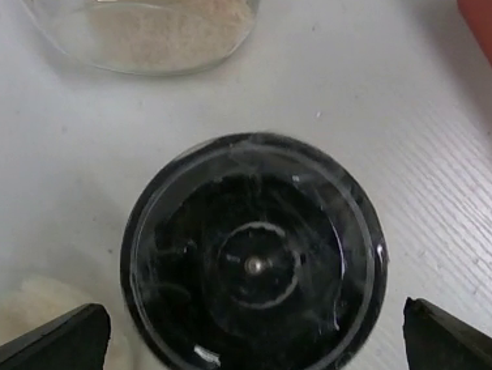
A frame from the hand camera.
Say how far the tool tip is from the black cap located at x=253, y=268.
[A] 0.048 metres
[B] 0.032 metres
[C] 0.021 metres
[B] 0.032 metres
